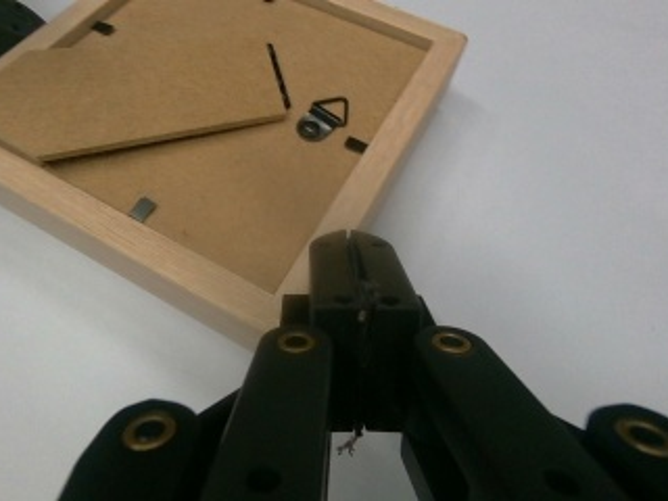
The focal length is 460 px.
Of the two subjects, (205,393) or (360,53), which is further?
(360,53)

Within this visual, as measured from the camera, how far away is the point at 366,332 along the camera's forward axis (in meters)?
0.074

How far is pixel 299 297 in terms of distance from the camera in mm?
84

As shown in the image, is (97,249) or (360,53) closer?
(97,249)

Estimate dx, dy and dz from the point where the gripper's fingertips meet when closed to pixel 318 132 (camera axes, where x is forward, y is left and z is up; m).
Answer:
(0.007, 0.005, 0.038)

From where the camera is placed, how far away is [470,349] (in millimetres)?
70

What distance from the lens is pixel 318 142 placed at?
118 mm

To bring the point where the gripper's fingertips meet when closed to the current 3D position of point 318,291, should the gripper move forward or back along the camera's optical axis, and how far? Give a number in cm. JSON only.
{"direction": "back", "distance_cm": 3.6}

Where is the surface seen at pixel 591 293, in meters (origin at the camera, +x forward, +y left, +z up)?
(0.145, -0.079, -0.013)

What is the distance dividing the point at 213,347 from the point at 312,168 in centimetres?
5.7

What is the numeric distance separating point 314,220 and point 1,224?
4.22 inches

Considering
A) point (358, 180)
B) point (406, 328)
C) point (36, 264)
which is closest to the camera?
point (406, 328)

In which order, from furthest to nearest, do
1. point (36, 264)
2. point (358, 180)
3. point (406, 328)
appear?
1. point (36, 264)
2. point (358, 180)
3. point (406, 328)

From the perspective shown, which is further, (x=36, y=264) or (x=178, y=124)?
(x=36, y=264)

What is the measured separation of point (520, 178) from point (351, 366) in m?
0.118

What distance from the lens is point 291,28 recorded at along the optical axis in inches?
5.93

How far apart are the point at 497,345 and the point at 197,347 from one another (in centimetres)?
8.6

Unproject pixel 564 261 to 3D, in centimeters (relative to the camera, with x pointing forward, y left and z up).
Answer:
(15.0, -7.3, -0.4)

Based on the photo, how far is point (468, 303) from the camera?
5.50 inches

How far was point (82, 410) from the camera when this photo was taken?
114mm

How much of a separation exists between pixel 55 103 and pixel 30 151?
0.057 feet

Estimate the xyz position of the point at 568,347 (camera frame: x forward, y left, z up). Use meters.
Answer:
(0.136, -0.068, -0.028)

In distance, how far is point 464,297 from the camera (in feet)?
0.461

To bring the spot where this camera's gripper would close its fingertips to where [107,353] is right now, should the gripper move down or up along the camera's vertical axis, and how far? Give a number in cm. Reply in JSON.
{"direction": "down", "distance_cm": 2.2}

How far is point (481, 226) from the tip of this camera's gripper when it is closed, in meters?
0.064

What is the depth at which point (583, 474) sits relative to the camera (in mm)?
49

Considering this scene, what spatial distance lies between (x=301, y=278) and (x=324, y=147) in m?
0.041
